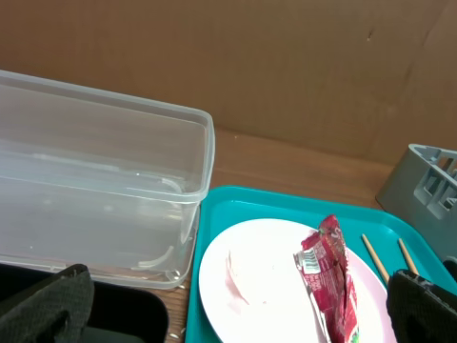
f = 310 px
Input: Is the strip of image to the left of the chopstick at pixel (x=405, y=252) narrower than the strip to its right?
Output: no
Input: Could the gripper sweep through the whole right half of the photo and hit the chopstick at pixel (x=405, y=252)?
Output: yes
